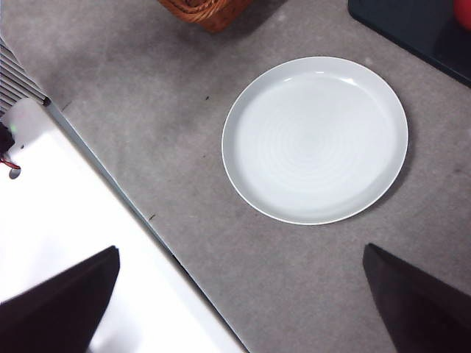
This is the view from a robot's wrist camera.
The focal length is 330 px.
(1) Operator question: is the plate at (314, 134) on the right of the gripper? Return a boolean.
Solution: true
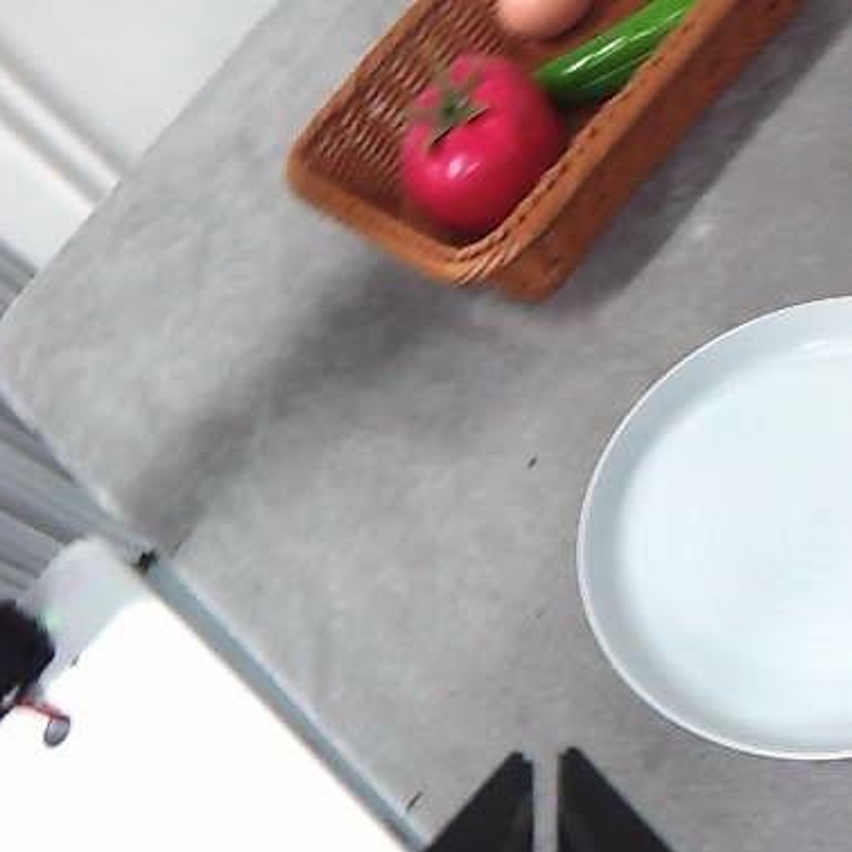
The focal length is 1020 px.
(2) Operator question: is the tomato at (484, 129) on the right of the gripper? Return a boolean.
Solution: false
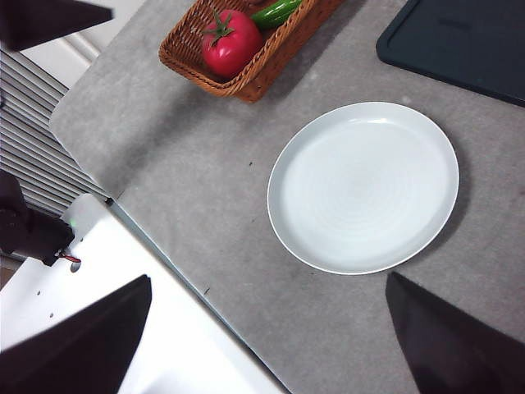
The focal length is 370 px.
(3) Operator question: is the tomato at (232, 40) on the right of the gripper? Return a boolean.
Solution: false
